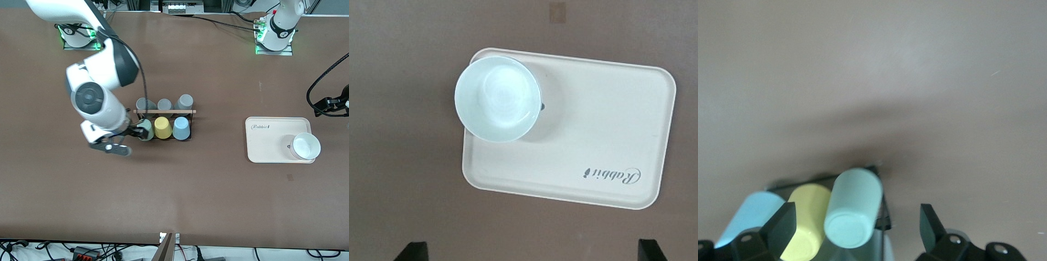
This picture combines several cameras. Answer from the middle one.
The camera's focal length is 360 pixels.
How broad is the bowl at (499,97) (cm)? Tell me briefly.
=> roughly 11.8 cm
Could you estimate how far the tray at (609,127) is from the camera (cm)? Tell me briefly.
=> 53.6 cm from the camera.
